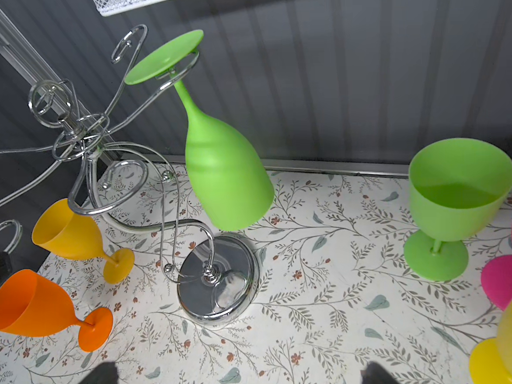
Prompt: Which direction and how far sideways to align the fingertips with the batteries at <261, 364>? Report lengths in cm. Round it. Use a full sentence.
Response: The camera can't see the batteries from here.

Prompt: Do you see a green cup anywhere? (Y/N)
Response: Y

